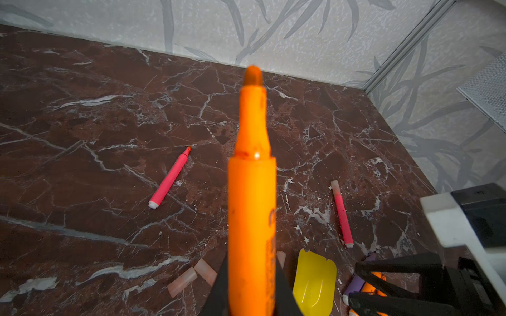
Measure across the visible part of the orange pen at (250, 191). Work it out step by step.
True span ≈ 1.4 cm
Endpoints: (228, 191), (276, 191)
Span in pixels = 276 - 228 = 48 px
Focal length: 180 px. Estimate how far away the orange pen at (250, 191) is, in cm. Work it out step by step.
Distance from the camera = focal length · true span / span in pixels = 180 · 1.4 / 48 = 5.2 cm
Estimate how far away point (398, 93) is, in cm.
70.7
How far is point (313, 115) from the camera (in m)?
0.544
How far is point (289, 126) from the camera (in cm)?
48.6
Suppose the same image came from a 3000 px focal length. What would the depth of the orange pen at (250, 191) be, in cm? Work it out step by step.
Distance from the camera = focal length · true span / span in pixels = 3000 · 1.4 / 48 = 87.5 cm
